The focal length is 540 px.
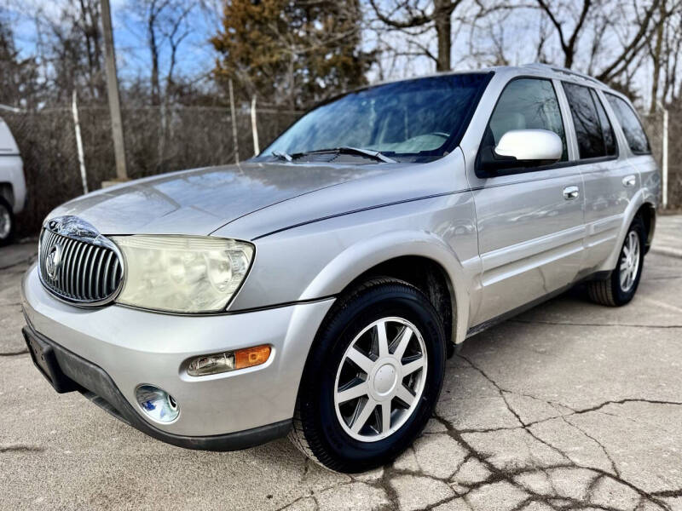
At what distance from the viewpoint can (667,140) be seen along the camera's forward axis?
10.4m

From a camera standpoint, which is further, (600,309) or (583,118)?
(600,309)

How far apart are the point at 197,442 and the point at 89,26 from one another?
23541 mm

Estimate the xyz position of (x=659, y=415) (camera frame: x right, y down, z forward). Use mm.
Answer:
(1503, 755, 2533)

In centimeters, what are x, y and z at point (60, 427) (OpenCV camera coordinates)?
(-132, 81, 252)

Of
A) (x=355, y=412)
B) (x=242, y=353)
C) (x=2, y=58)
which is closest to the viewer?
(x=242, y=353)

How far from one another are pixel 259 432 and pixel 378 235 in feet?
2.67

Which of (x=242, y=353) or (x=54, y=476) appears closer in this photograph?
(x=242, y=353)

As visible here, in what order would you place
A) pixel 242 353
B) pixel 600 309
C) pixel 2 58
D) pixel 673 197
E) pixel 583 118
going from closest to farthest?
1. pixel 242 353
2. pixel 583 118
3. pixel 600 309
4. pixel 673 197
5. pixel 2 58

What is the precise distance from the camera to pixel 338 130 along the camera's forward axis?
316cm

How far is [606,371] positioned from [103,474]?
2.62 meters

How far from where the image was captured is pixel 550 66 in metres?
3.40

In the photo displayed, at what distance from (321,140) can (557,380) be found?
190 cm

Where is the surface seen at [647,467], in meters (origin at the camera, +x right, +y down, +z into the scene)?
(1.21, 0.84, 2.12)

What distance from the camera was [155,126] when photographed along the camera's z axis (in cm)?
994

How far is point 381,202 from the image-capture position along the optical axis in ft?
6.89

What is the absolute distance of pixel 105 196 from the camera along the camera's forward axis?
2443 millimetres

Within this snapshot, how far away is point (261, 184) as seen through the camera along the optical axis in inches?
88.7

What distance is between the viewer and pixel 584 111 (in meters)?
3.56

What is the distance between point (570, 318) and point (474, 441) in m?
2.01

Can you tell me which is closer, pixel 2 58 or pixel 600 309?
pixel 600 309

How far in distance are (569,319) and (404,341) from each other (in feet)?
7.61

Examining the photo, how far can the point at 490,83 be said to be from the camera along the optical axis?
280cm
